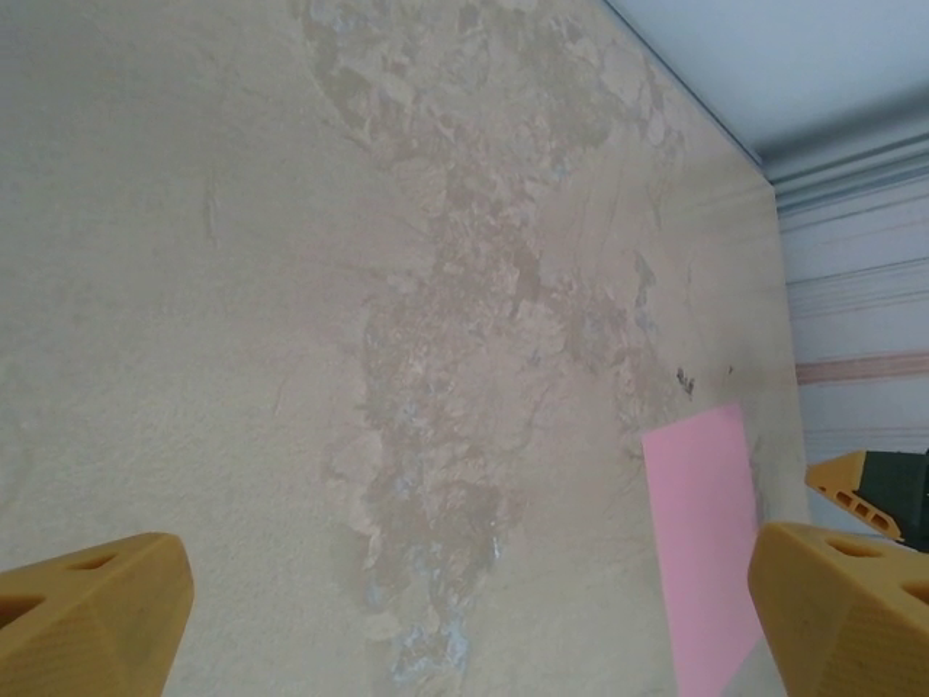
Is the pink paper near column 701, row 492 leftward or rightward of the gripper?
right

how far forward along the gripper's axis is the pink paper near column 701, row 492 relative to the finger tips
approximately 26.8 cm

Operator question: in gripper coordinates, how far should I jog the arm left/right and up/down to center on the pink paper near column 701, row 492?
18.2 cm right and 21.7 cm down

